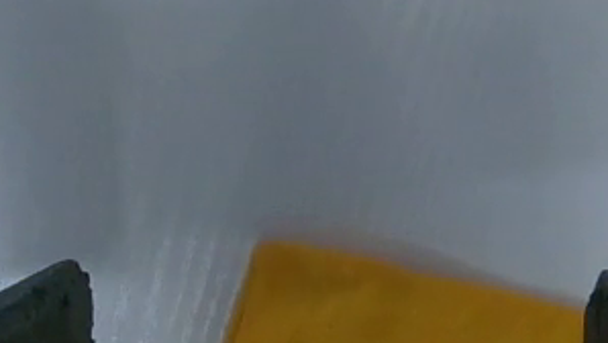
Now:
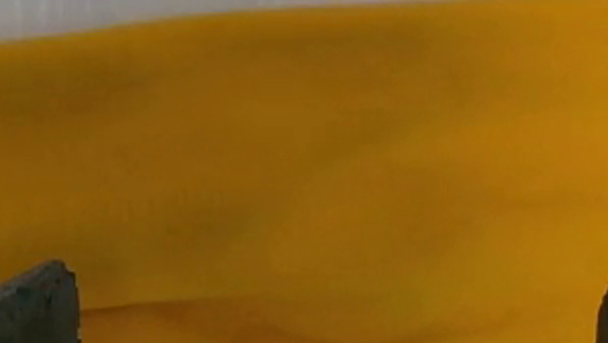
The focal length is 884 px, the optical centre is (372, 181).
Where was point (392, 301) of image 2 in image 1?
out of view
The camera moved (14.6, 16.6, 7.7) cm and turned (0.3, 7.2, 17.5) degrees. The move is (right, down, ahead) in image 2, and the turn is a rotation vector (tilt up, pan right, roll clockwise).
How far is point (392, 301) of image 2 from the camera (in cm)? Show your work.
In image 1: out of view, so can't triangulate
Depth ≈ 23.8 cm
